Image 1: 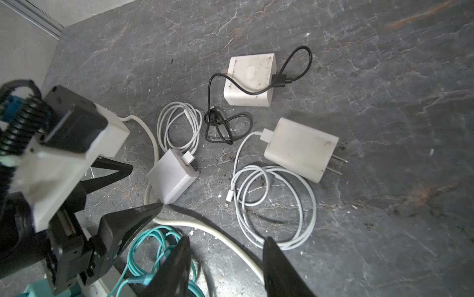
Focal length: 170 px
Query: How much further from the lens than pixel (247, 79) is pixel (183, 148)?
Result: about 2.1 in
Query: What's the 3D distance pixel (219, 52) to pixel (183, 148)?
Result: about 6.1 in
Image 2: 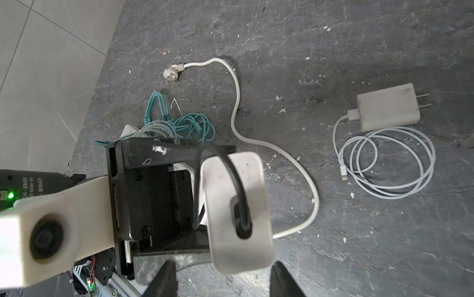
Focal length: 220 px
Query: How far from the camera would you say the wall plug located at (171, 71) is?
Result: about 18.6 in
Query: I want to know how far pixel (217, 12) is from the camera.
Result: about 18.7 in
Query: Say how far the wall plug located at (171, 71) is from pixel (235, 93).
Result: about 6.5 in
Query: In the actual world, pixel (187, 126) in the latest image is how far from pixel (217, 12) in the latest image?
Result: about 9.8 in
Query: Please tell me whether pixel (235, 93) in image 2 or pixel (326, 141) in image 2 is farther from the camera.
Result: pixel (235, 93) in image 2
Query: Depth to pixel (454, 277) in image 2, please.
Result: about 9.9 in
